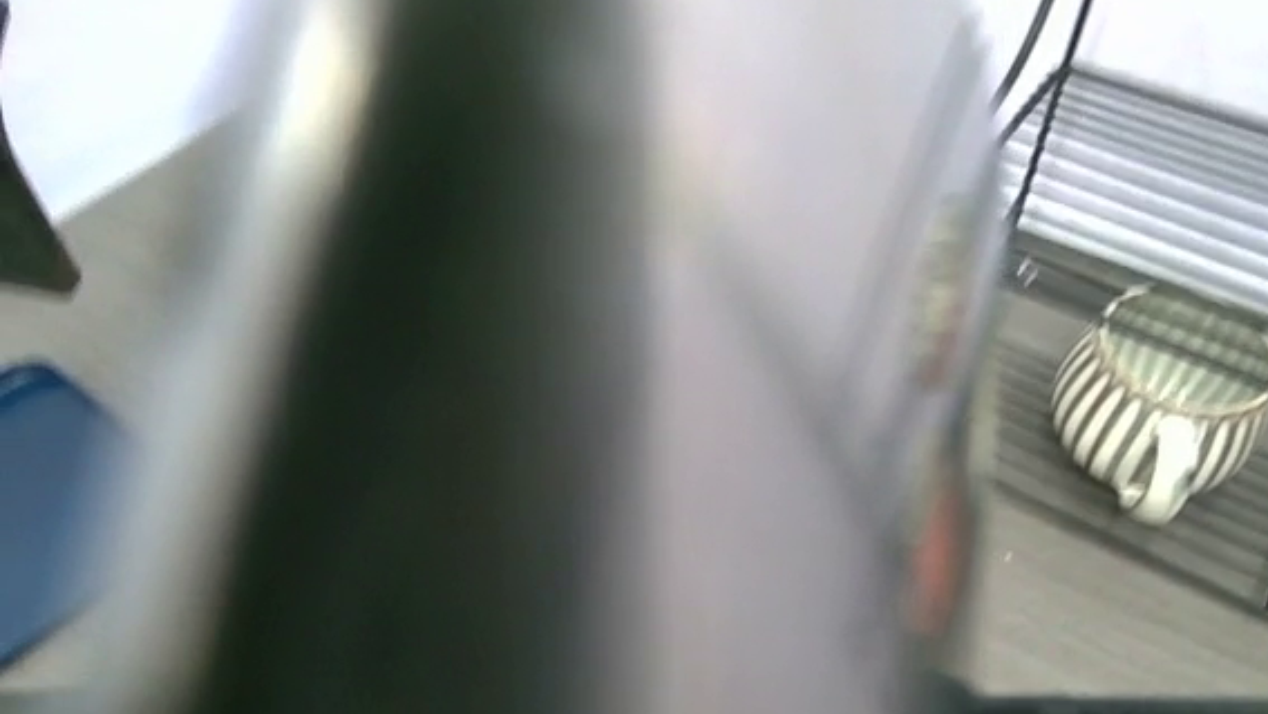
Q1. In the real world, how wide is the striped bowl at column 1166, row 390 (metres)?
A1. Approximately 0.095 metres

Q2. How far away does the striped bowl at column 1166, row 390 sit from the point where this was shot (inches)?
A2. Approximately 15.9 inches

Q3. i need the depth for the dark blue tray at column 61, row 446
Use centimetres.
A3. Approximately 49.0 centimetres

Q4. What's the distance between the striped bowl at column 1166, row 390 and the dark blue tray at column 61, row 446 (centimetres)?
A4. Approximately 58.6 centimetres

